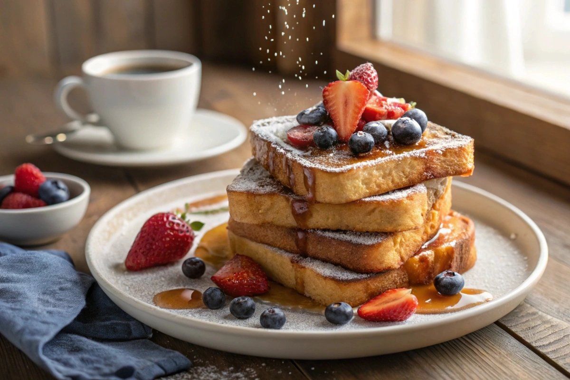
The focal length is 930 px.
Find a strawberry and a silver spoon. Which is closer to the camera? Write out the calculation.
Strawberry: at (159, 242), depth ≈ 56.2 cm
Silver spoon: at (59, 133), depth ≈ 78.5 cm
Depths: 56.2 < 78.5
Closer to the camera: strawberry
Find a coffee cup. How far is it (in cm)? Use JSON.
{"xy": [138, 96], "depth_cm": 74.0}
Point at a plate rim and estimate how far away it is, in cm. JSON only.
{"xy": [310, 333], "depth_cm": 45.9}
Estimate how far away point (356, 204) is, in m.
0.518
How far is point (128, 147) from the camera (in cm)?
77.0
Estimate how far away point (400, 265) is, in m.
0.526
